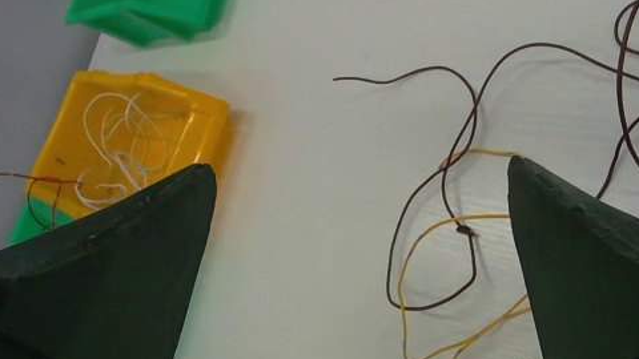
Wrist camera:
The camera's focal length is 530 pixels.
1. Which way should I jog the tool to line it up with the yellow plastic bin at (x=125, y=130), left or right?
Left!
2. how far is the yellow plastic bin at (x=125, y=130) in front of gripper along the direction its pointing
About 23.0 centimetres.
